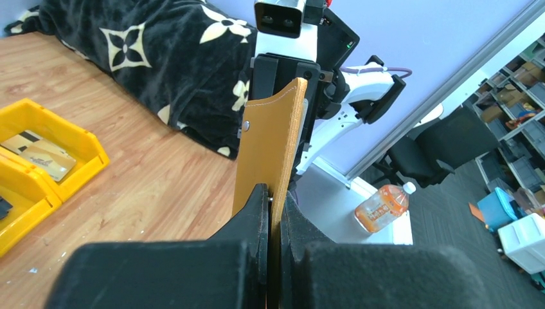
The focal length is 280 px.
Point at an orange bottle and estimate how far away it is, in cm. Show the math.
Pixel: (383, 208)
Edges: (361, 224), (413, 184)
Span in pixels = sqrt((413 - 361)**2 + (224 - 184)**2) = 66 px
Real span ~ 20.0 cm
Distance = focal length * real span / span in pixels = 280 * 20.0 / 66 = 84.8 cm
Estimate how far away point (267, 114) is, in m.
0.142
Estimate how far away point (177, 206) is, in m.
0.616
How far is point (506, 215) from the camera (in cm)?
321.0
